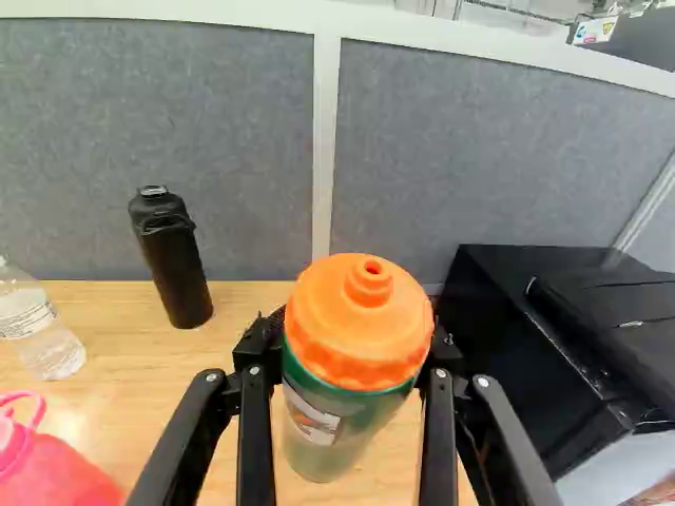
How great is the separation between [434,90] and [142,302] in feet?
2.24

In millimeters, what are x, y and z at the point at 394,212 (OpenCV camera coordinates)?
(107, -115, 568)

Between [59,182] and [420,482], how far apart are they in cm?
70.1

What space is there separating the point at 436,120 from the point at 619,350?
453mm

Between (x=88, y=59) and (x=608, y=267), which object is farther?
(x=608, y=267)

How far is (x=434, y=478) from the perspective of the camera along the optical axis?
0.08 m

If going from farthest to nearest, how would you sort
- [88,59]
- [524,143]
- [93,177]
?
[524,143], [93,177], [88,59]

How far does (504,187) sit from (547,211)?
156 mm

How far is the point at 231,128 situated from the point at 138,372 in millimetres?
424

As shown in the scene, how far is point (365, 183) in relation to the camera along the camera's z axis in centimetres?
52.0

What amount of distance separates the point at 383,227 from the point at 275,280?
0.924 ft

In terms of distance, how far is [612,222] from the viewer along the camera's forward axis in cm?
66.5

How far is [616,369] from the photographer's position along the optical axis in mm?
319

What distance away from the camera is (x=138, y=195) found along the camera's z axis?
345 mm

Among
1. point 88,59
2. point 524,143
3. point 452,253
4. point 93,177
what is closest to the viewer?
point 88,59

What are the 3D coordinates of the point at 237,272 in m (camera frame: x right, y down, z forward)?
(-0.262, 0.022, 0.603)

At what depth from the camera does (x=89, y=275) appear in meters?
0.56

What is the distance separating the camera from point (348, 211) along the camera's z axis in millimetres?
551

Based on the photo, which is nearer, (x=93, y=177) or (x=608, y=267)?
(x=93, y=177)

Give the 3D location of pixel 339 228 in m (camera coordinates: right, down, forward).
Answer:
(-0.019, -0.080, 0.571)

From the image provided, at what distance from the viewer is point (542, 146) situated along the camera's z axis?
0.52m

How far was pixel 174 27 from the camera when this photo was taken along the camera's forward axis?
35.3 cm

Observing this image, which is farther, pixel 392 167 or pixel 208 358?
pixel 392 167
